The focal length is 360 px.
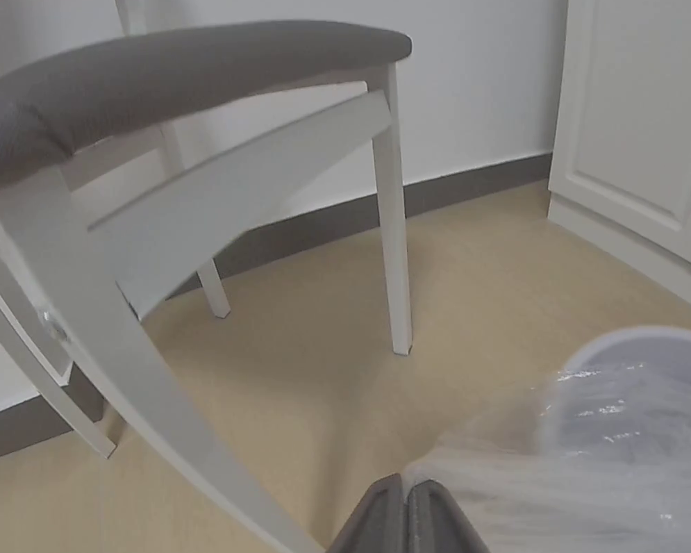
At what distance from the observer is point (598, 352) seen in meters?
0.213

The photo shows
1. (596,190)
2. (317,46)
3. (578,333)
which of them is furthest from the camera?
(596,190)

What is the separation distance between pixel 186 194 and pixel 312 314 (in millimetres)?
533

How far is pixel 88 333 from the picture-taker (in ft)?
0.375

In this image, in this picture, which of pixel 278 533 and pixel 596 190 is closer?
pixel 278 533

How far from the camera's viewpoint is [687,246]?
1.591 ft

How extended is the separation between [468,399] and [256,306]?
0.445 m

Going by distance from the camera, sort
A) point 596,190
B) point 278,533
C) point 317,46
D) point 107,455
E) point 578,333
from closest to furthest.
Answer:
point 317,46 → point 278,533 → point 107,455 → point 578,333 → point 596,190

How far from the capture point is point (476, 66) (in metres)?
0.777

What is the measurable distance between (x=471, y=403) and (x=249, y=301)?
0.476m

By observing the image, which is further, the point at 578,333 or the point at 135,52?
the point at 578,333

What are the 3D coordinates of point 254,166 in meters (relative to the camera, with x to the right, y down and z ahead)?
(-0.048, -0.057, 0.184)

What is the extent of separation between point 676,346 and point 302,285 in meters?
0.649

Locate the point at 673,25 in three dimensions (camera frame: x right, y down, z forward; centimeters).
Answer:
(52.6, -44.2, 37.1)

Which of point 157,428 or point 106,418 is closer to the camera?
point 157,428

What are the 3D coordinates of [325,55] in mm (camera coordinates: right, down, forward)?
(-14, -121, 181)

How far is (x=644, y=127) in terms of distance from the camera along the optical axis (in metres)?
0.505

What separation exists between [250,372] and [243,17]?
0.627 meters

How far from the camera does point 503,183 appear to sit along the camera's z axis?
0.994 metres

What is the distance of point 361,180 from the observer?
2.745 ft

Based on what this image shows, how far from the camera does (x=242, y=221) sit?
0.182 metres

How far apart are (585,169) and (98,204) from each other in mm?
1016

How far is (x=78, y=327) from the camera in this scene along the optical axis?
111 millimetres
